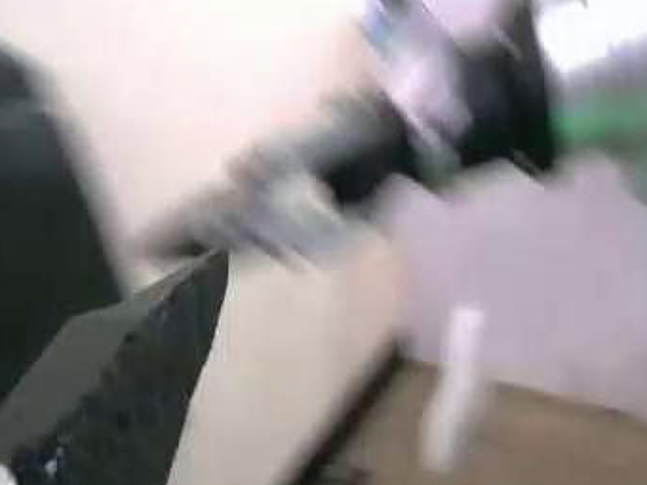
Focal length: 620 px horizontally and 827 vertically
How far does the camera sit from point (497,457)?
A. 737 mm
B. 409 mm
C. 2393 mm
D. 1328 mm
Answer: A
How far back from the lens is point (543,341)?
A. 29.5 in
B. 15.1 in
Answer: A
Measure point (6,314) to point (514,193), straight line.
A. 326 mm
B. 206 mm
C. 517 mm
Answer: C
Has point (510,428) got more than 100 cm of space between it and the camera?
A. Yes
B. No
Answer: B
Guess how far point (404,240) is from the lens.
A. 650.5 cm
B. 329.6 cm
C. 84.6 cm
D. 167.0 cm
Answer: C
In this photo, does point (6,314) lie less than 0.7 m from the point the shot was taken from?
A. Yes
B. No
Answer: A
